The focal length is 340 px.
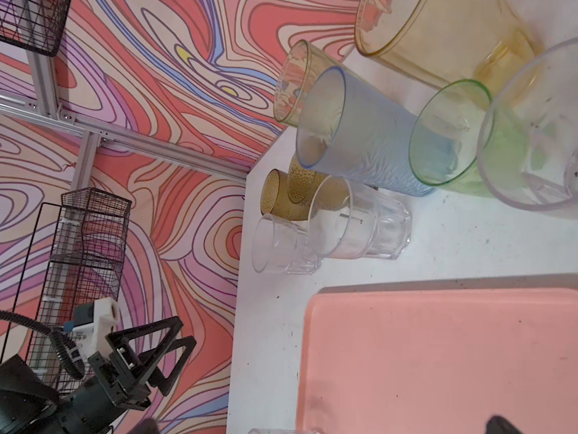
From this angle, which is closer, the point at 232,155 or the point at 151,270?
the point at 151,270

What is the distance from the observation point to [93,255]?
75.8 centimetres

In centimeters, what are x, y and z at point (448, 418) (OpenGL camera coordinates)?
(13.8, -16.2, -27.1)

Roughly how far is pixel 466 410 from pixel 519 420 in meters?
0.04

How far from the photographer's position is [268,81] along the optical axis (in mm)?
702

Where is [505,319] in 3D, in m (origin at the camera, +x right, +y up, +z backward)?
(0.169, -0.075, -0.247)

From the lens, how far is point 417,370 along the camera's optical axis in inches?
12.26

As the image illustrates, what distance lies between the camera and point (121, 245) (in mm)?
785

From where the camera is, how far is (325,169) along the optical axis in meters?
0.29

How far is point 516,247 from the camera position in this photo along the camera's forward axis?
10.03 inches

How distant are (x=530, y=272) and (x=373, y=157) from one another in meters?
0.15

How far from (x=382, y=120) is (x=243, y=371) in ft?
1.99

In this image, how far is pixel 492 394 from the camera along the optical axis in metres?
0.24

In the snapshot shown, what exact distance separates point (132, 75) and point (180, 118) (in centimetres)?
13.1

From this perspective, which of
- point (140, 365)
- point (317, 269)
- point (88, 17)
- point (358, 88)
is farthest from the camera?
point (88, 17)

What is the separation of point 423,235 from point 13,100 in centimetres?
88.3

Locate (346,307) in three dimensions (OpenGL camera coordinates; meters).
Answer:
(0.076, -0.111, -0.433)

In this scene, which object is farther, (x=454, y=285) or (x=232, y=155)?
(x=232, y=155)

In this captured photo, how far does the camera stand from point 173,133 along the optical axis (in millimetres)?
891

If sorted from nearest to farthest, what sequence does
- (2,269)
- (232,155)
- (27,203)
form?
1. (2,269)
2. (27,203)
3. (232,155)

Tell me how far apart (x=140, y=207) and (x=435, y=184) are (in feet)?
2.56

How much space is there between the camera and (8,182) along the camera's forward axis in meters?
0.76

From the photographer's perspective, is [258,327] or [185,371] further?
[185,371]
